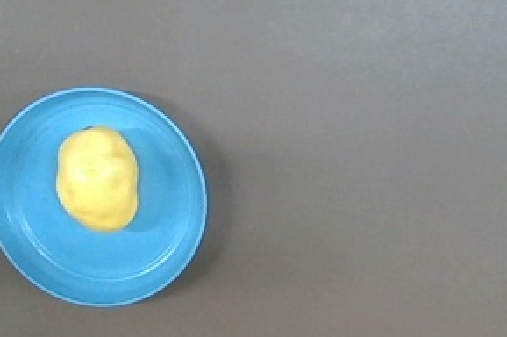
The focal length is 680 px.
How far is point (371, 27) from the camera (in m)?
0.58
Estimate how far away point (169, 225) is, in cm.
61.1
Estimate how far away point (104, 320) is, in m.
0.64
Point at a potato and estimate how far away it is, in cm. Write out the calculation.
Position in the image: (99, 176)
Edge pixels: (97, 127), (97, 230)
Size in pixels = 230 - 127 = 103 px
Real size: about 8.8 cm
Distance = focal length * real size / size in pixels = 680 * 8.8 / 103 = 58.1 cm
